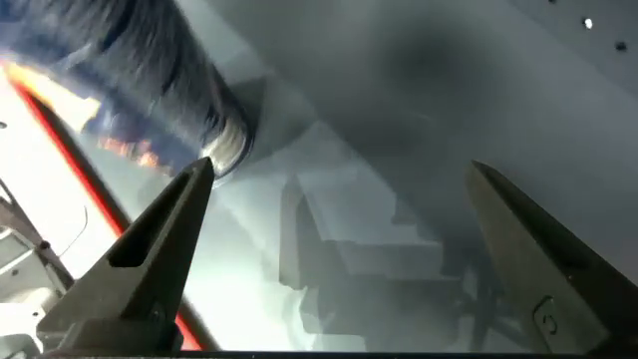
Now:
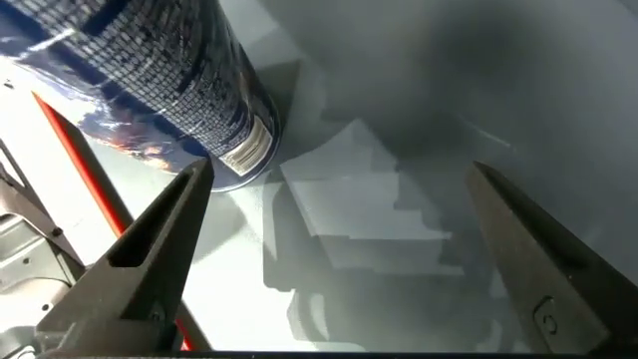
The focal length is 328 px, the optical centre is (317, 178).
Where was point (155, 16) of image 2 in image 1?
[142, 38]
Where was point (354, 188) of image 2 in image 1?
[319, 179]
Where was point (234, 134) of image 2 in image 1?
[210, 134]
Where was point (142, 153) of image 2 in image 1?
[133, 149]
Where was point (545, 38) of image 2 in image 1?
[472, 44]
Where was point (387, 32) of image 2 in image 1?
[341, 47]
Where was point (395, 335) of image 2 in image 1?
[361, 301]
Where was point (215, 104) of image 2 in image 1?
[192, 106]
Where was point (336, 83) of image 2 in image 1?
[300, 92]
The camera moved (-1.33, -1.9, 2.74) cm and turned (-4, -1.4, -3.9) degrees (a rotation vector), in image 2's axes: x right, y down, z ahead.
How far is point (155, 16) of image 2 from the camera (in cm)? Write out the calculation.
In image 1: (142, 38)
Lens distortion: small
With the camera's turn undone = (142, 38) rotated by (4, 1.4, 3.9) degrees = (157, 0)
Disparity in y = 0 - 16 = -16 px
Pixels from centre = 0 - 178 = -178 px
Depth = (focal length * move down - pixels from centre * move ahead) / disparity = (328 * (-1.9) - (-178) * 2.74) / (-16) = (-623.2 - (-487.72)) / (-16) = -135.48 / (-16) = 8.5 cm
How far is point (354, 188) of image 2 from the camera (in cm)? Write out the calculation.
In image 1: (319, 179)
Lens distortion: small
With the camera's turn undone = (319, 179) rotated by (4, 1.4, 3.9) degrees = (328, 156)
Disparity in y = 156 - 188 = -32 px
Pixels from centre = 156 - 178 = -22 px
Depth = (focal length * move down - pixels from centre * move ahead) / disparity = (328 * (-1.9) - (-22) * 2.74) / (-32) = (-623.2 - (-60.28)) / (-32) = -562.92 / (-32) = 17.6 cm
